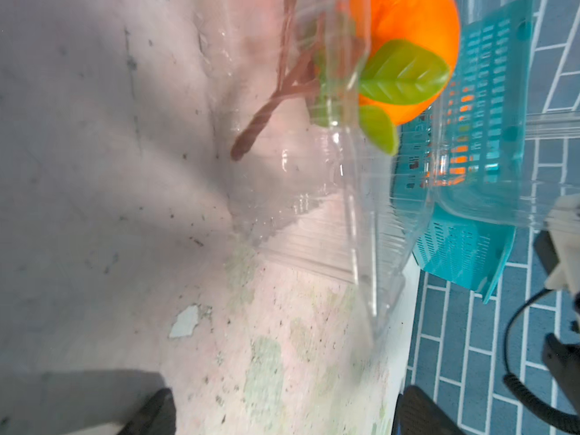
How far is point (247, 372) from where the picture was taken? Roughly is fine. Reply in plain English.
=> The camera is 13 centimetres from point (247, 372).
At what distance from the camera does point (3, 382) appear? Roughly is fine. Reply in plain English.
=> Somewhere near 6 centimetres.
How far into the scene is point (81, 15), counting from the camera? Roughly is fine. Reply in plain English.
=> The camera is 7 centimetres from point (81, 15).
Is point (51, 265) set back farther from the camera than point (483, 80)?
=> no
